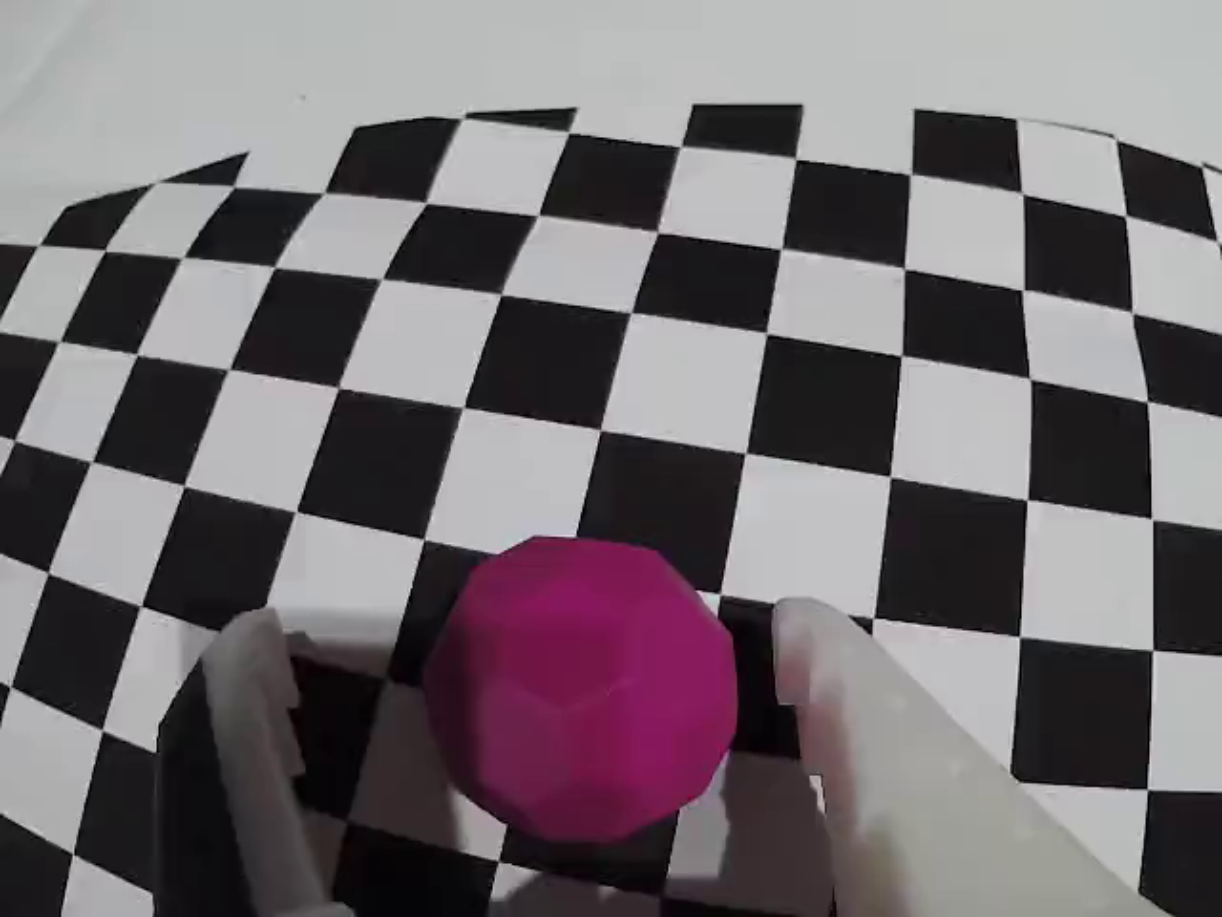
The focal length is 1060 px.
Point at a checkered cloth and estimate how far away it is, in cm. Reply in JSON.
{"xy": [884, 363], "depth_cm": 15.0}
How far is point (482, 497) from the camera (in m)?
0.139
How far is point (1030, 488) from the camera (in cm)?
14.0
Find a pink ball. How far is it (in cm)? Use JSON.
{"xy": [583, 692], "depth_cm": 9.6}
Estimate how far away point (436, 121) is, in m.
0.178
